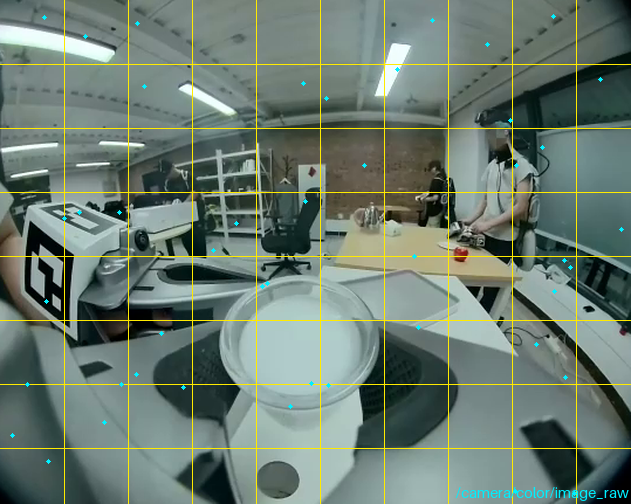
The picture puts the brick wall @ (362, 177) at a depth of 351 centimetres.
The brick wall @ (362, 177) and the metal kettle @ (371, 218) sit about 262 centimetres from each other.
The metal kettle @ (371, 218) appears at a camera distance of 132 centimetres.
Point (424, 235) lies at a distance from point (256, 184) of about 361 centimetres.
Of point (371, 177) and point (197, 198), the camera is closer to point (197, 198).
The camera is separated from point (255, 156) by 344 centimetres.
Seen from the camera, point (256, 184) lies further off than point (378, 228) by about 238 centimetres.
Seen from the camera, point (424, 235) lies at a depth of 129 centimetres.
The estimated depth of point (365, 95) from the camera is 249 centimetres.
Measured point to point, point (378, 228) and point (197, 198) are 206 centimetres apart.
